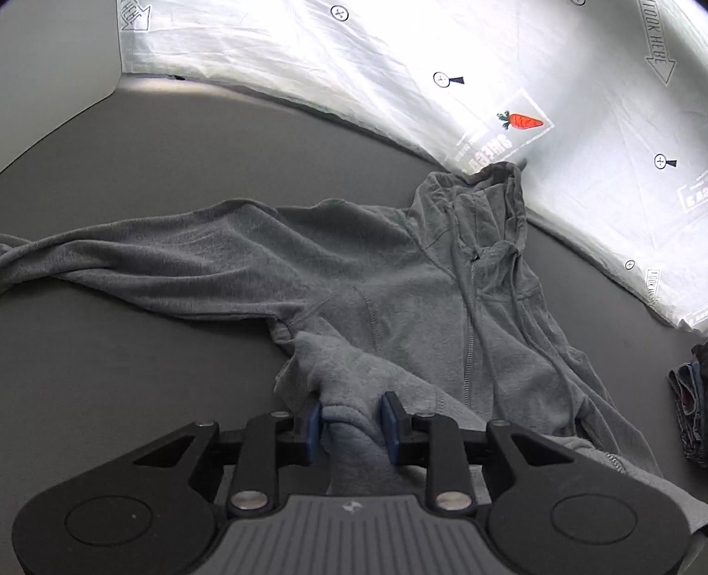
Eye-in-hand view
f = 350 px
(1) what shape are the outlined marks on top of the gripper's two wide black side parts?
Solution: They're oval.
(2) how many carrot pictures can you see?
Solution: There is one carrot picture.
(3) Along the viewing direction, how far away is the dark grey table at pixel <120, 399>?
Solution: 0.208 m.
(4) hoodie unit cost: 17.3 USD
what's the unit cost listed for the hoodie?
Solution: 17.3 USD
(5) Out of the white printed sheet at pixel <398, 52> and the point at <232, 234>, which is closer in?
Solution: The point at <232, 234> is closer.
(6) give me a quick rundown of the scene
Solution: A grey zip-up garment is spread out on a dark grey surface, with a black two-fingered gripper reaching over its near part. A white sheet with printed symbols runs along the back, and some folded dark fabric sits at the right edge.
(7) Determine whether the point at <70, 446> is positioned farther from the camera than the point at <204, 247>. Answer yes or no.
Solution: No
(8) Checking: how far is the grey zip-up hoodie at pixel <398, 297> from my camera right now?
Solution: I'd estimate 0.341 m.
